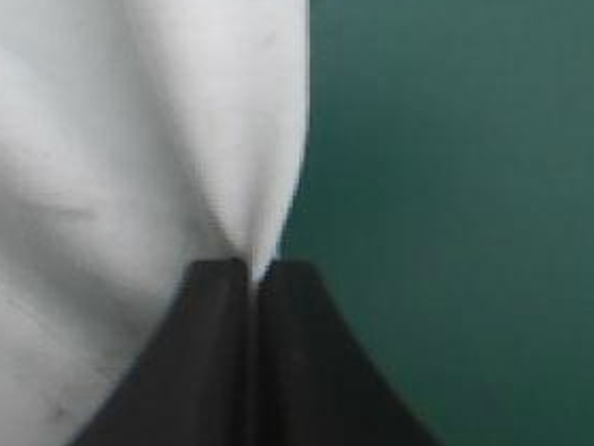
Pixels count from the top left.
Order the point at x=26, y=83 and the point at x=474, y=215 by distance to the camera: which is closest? The point at x=26, y=83.
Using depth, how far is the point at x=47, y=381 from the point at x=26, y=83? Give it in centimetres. Around 4.9 cm.
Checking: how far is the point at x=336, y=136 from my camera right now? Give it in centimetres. Around 18.7 cm.
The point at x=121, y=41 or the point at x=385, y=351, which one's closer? The point at x=121, y=41.
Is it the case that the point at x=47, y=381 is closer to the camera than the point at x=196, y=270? No.
